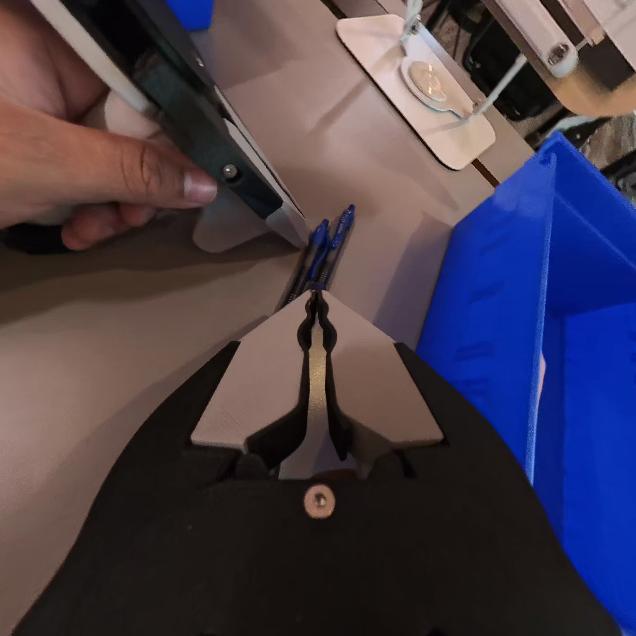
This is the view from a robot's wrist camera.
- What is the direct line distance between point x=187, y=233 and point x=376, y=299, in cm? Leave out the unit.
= 14.8
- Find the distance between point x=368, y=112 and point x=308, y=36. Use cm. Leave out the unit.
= 10.3
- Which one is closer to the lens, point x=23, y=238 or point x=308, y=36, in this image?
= point x=23, y=238
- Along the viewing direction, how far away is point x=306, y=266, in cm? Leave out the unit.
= 19.9
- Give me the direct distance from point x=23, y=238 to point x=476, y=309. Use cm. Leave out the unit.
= 25.2
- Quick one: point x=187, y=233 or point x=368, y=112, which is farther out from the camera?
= point x=368, y=112
